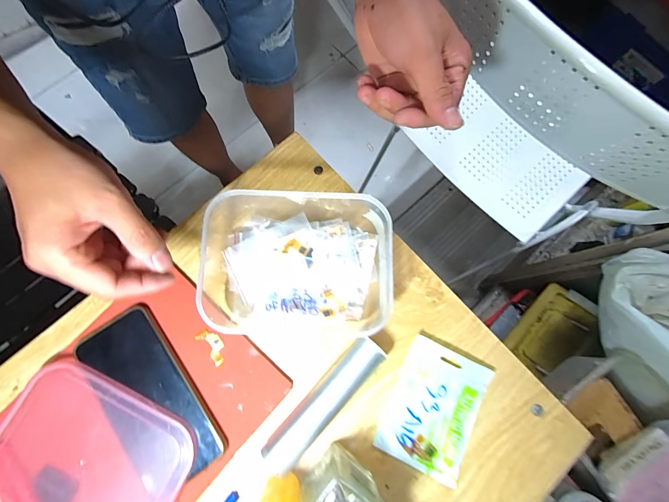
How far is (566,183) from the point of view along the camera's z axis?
2.395 ft

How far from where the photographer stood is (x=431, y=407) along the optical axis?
1.100 feet

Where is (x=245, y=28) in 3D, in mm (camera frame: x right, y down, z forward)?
(-158, -390, 570)

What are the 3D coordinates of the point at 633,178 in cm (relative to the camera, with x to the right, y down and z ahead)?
(36.1, -8.8, 41.4)

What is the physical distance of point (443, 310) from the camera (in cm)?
35.9

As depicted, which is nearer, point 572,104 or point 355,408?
point 355,408

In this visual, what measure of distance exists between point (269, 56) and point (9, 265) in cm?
65.7

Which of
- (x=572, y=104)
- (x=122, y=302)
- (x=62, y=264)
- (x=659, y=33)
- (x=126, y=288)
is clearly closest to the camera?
(x=62, y=264)

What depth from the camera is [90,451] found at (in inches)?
11.19

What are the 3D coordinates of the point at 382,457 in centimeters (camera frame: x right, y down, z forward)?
(4.6, 20.3, 32.4)

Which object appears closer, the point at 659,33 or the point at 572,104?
the point at 572,104

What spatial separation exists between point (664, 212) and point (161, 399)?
64.7cm

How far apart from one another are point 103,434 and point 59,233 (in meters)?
0.199

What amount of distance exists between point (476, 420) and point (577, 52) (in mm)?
372

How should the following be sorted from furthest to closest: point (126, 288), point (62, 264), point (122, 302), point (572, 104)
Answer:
1. point (572, 104)
2. point (122, 302)
3. point (126, 288)
4. point (62, 264)

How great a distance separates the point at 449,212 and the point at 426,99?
0.976 m

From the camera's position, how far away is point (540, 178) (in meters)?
0.737

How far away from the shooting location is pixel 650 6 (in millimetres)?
983

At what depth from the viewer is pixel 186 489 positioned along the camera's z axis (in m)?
0.296

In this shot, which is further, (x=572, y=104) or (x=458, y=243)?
(x=458, y=243)

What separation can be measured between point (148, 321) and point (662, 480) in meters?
0.556

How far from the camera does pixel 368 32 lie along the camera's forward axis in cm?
27.6

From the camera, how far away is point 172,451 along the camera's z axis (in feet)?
0.953
